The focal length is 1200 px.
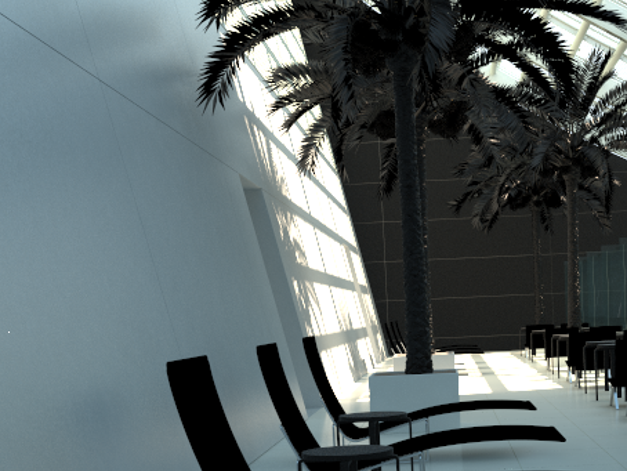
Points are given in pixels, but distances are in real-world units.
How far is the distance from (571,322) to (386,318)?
1238 centimetres

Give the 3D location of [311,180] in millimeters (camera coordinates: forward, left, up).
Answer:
(27428, 21, 1167)

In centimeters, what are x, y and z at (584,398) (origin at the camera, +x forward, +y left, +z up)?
(1685, -386, -228)

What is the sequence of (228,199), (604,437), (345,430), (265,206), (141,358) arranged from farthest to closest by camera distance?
(265,206)
(228,199)
(604,437)
(345,430)
(141,358)

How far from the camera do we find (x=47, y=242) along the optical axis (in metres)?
7.25

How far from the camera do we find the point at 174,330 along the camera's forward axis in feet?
31.9

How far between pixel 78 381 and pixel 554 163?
831 inches

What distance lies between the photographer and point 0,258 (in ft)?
21.0

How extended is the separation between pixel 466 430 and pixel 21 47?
12.7 ft

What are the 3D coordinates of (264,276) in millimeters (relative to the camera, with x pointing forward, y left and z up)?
(15634, 618, -541)

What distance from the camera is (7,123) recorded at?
23.8ft

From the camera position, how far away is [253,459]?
1129 centimetres

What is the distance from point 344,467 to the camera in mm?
6925

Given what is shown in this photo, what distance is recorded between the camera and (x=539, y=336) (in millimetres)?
30731

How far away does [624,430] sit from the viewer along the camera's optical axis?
12.3m

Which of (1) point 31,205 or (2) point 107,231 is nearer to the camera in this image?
(1) point 31,205

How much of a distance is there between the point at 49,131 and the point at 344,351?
16.0 m

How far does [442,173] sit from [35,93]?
1225 inches

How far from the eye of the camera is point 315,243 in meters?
24.0

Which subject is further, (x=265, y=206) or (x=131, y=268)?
(x=265, y=206)

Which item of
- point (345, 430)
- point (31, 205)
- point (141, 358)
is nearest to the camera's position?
point (31, 205)

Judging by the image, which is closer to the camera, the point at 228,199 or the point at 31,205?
the point at 31,205

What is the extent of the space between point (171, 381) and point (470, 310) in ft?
109
